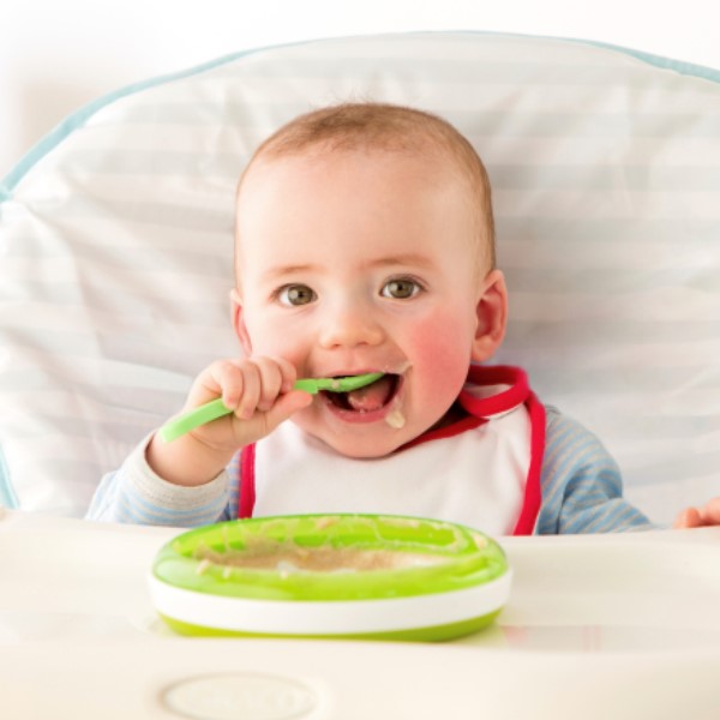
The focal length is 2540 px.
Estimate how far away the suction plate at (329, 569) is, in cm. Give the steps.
Opposite edges: (151, 571), (510, 580)
Actual span ≈ 12.4 cm
Span in the image = √((510 − 151)² + (580 − 571)²) = 359 px
Distance from the camera = focal length × actual span / span in the image = 2540 × 12.4 / 359 = 87.7 cm
